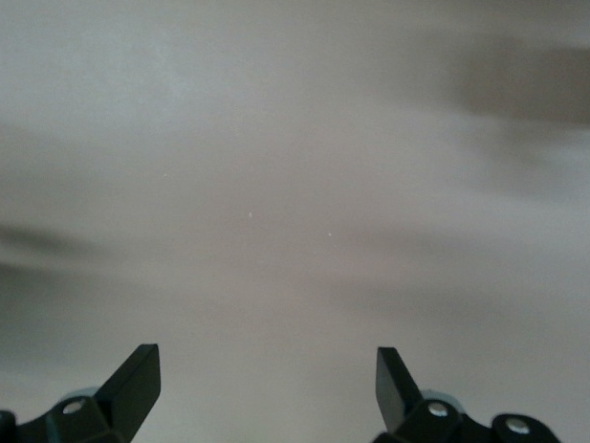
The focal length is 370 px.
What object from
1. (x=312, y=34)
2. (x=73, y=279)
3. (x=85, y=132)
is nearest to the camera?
(x=312, y=34)

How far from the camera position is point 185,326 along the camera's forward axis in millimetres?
566

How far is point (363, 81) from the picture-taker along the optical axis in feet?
1.580

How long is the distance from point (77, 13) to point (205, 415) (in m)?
0.613

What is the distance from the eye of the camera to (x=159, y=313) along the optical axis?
562 mm

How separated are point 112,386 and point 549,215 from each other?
22.64 inches

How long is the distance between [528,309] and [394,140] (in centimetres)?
32.4

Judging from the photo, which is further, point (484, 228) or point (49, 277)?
point (49, 277)

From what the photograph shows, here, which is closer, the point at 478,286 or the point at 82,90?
the point at 82,90

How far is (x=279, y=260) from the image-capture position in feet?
1.766

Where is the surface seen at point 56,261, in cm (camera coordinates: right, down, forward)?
(-35.6, 6.0, 54.9)

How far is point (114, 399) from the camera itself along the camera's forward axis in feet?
0.371

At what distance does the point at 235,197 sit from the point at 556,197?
445 mm

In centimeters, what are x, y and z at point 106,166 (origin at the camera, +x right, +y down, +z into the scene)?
(-26.4, -7.8, 51.6)

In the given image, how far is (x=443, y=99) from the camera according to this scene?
0.483 m

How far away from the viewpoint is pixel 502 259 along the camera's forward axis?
1.731 feet

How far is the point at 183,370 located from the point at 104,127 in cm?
38.2

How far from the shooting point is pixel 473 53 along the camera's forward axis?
46.9cm

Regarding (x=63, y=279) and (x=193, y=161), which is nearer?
(x=193, y=161)

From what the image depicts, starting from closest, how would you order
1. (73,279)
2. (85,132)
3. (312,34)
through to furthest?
(312,34) < (85,132) < (73,279)

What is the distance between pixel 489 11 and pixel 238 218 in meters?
0.420

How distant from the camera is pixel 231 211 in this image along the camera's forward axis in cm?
52.5

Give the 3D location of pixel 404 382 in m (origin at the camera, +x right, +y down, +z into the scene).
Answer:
(0.036, 0.052, 0.119)
